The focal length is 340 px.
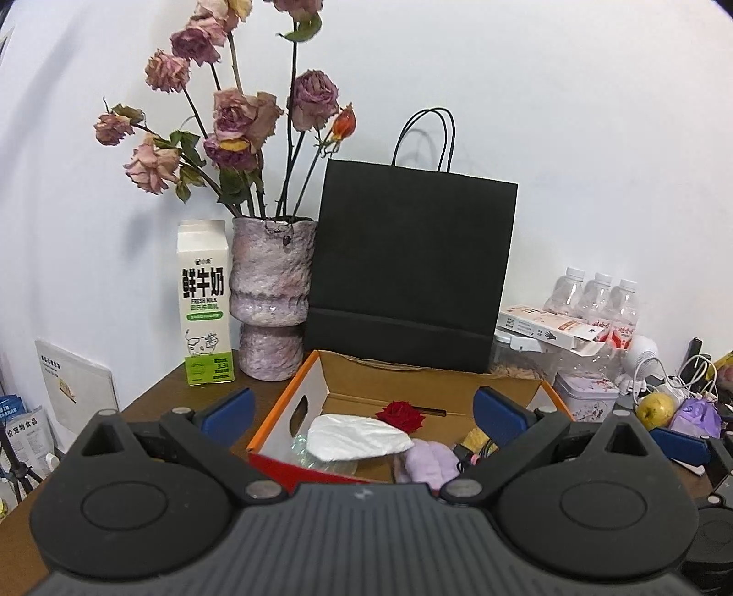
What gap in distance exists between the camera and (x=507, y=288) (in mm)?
534

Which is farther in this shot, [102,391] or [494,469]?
[102,391]

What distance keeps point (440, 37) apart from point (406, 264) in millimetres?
403

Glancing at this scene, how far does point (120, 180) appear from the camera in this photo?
1.835 ft

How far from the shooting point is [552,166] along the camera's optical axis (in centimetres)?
47.0

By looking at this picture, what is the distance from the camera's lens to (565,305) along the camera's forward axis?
0.501 m

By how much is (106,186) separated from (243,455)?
2.155 ft

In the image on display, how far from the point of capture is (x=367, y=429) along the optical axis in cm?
31.7

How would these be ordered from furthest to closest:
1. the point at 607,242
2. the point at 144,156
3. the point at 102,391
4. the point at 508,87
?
the point at 102,391, the point at 607,242, the point at 508,87, the point at 144,156

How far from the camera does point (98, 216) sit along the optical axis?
58.7cm

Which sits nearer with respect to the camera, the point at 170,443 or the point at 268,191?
the point at 170,443

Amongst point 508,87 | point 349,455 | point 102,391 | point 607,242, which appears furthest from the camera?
point 102,391

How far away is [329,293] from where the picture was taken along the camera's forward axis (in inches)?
17.86

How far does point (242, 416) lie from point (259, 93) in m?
0.351

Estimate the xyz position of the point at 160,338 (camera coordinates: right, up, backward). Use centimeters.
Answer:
(-43.7, -7.2, -63.9)

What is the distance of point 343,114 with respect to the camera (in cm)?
29.7

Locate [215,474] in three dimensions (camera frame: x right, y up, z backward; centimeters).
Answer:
(-3.2, -3.6, -6.2)

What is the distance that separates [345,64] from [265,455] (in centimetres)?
56.8

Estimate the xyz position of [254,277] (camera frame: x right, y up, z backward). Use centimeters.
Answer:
(-14.8, 3.8, -44.1)

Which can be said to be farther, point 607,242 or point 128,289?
point 128,289

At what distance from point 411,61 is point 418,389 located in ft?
1.683

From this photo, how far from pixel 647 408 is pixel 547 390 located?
0.217 meters

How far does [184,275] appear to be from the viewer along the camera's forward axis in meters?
0.405
